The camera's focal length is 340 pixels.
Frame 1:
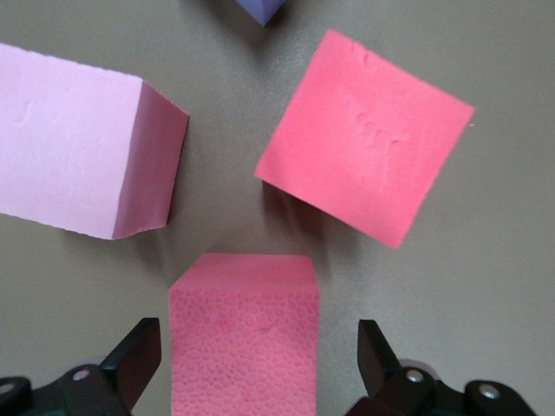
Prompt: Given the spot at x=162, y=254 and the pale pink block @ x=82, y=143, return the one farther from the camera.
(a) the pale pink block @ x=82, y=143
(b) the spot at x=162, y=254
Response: (b) the spot at x=162, y=254

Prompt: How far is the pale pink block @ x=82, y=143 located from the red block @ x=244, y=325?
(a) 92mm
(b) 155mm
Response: (a) 92mm

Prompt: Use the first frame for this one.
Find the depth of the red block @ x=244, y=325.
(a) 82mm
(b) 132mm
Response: (b) 132mm

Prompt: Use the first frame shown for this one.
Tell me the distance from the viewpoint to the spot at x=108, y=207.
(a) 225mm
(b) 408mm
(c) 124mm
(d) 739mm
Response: (c) 124mm

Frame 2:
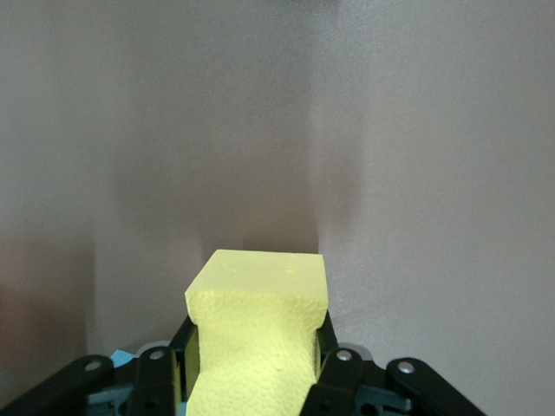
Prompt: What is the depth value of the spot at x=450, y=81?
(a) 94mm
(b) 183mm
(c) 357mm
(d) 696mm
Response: (b) 183mm

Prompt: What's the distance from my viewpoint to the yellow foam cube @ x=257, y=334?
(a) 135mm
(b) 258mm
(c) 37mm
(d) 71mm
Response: (a) 135mm

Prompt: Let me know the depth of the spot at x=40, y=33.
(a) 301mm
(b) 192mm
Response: (b) 192mm

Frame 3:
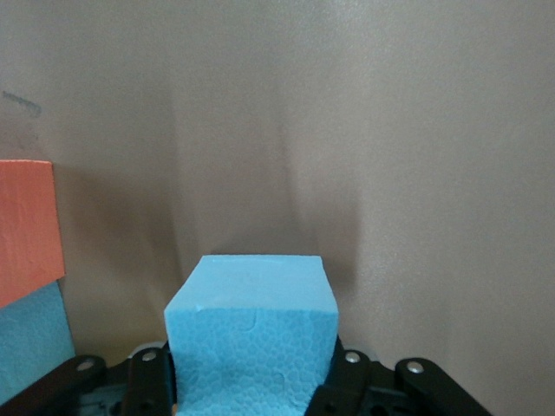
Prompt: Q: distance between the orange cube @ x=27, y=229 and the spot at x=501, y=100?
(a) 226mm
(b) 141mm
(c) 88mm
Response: (a) 226mm

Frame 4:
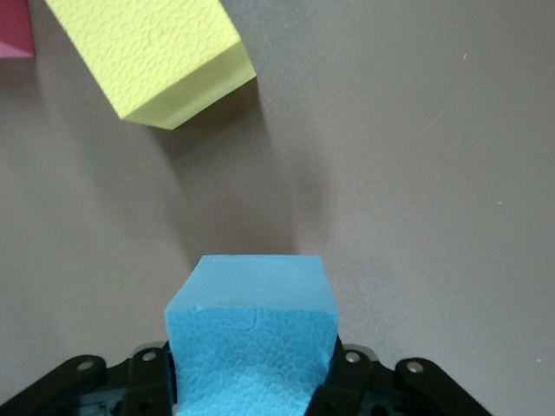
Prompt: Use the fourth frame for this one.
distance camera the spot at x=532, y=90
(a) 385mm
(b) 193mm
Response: (b) 193mm

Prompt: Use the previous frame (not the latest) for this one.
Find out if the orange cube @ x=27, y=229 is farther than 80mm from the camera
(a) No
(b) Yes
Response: (b) Yes

